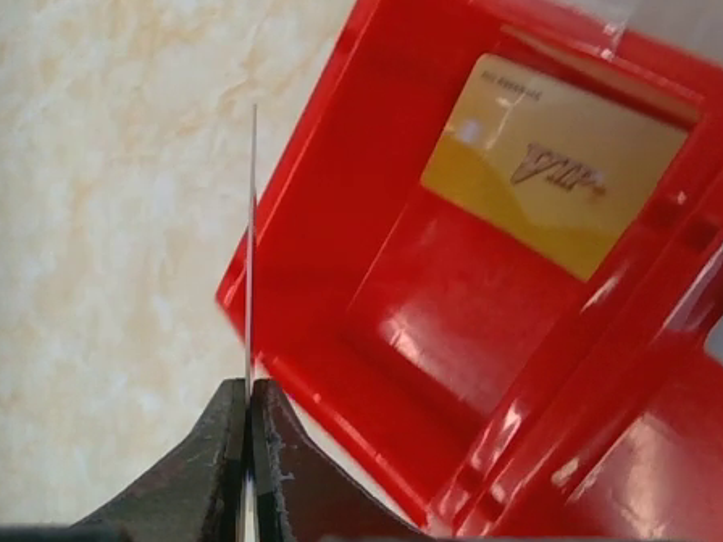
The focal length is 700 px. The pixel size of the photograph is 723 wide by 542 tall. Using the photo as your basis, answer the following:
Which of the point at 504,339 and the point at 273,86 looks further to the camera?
the point at 273,86

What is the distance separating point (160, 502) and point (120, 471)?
0.381 metres

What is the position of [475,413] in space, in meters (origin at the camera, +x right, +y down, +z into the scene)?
(0.045, 0.057, 0.286)

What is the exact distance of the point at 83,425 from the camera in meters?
0.447

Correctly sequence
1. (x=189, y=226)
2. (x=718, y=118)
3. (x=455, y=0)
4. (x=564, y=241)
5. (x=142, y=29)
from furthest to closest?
1. (x=142, y=29)
2. (x=189, y=226)
3. (x=564, y=241)
4. (x=455, y=0)
5. (x=718, y=118)

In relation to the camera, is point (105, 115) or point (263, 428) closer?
point (263, 428)

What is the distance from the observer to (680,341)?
9.19 inches

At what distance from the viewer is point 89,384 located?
0.444 metres

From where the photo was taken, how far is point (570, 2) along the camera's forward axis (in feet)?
0.626

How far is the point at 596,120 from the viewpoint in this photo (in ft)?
0.826

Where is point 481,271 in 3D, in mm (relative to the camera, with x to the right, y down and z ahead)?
(47, 1, 287)

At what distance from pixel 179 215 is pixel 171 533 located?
342 millimetres

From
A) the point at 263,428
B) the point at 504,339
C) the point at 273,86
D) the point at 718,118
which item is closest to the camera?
the point at 263,428

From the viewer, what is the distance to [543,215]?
0.263m

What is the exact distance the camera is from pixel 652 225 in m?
0.181

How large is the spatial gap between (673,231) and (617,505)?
0.120 m

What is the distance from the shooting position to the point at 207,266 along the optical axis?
1.250ft

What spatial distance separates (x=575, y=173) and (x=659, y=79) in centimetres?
7.5

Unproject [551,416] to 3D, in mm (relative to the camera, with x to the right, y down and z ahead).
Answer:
(49, 39, 191)

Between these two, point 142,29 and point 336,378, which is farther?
point 142,29

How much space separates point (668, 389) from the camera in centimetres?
24.5

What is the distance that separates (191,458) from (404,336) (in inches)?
8.51

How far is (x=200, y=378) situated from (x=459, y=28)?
0.755 ft
